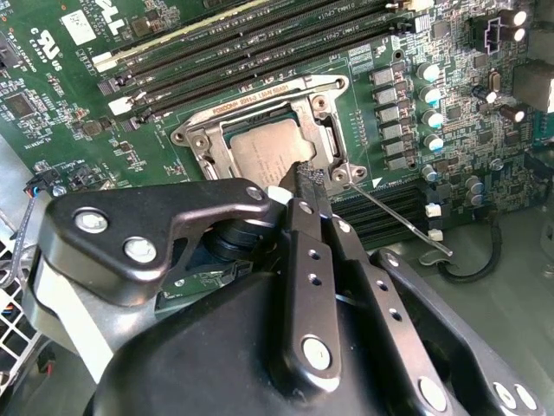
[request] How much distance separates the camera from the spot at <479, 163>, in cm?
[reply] Roughly 20.9 centimeters from the viewpoint.
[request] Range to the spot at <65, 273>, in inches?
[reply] Depth: 2.7 inches.
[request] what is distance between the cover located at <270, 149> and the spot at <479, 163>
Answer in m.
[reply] I get 0.130 meters.
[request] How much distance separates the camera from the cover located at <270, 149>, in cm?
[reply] The depth is 19.2 centimeters.
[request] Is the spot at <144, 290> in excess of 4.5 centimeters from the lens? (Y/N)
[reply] Y
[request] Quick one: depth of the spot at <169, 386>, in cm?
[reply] 5.4 centimeters.
